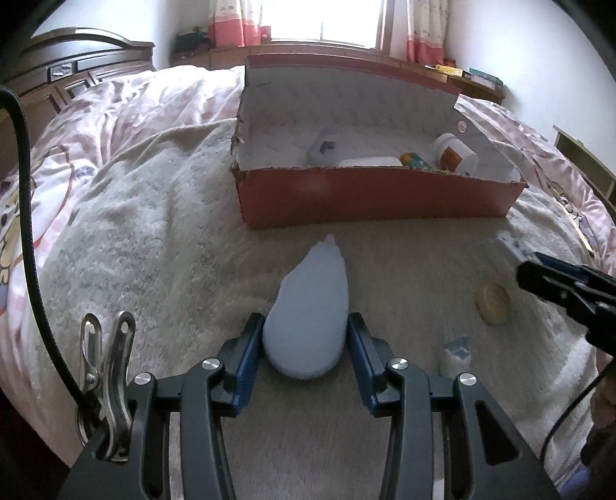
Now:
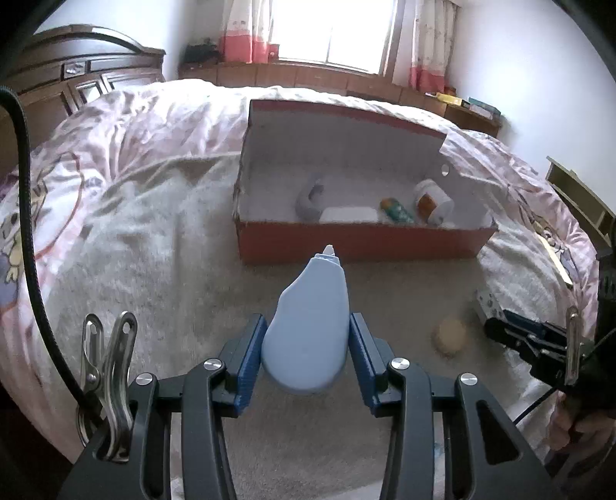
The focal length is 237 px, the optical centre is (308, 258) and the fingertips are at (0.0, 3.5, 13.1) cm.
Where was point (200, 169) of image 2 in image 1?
[195, 139]
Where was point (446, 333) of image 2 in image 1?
[490, 299]
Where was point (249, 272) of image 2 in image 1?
[255, 238]
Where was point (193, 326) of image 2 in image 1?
[189, 309]
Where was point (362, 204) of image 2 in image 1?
[381, 156]
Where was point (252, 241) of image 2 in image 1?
[257, 196]
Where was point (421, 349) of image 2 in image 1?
[465, 316]
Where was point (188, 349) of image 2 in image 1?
[185, 338]
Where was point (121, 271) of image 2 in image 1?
[105, 252]
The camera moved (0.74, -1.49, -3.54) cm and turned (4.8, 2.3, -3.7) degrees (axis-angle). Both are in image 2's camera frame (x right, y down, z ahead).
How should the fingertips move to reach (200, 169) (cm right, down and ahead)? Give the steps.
Match in image 1: (195, 139)
Lens distortion: too large to triangulate
Estimated depth ≈ 27.4 cm
Right of the camera ≈ -14.4 cm
Down from the camera ≈ -11.7 cm
Offset = (right, down, depth) − fingertips = (-14.4, -11.7, 27.4) − (0.0, 3.5, 13.1) = (-14.4, -15.2, 14.3) cm
Would the fingertips close on that exact spot? no
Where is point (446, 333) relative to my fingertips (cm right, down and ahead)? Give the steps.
Match in image 1: (490, 299)
Lens distortion: too large to triangulate
Estimated depth ≈ 16.2 cm
Right of the camera ≈ 11.2 cm
Down from the camera ≈ 6.1 cm
Offset = (right, down, depth) − fingertips = (11.2, 6.1, 16.2) − (0.0, 3.5, 13.1) = (11.2, 2.6, 3.1) cm
Would the fingertips close on that exact spot? no
